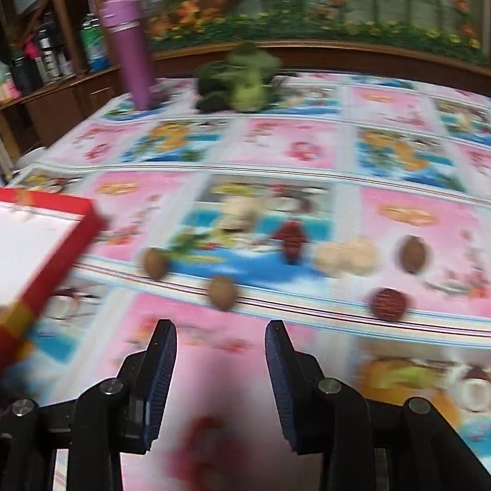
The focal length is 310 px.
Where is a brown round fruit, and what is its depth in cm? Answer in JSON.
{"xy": [222, 292], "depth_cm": 18.1}
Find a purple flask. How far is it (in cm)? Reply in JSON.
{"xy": [119, 15], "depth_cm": 37.9}
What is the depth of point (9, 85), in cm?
128.1
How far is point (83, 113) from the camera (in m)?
1.316
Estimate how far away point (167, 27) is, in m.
1.105
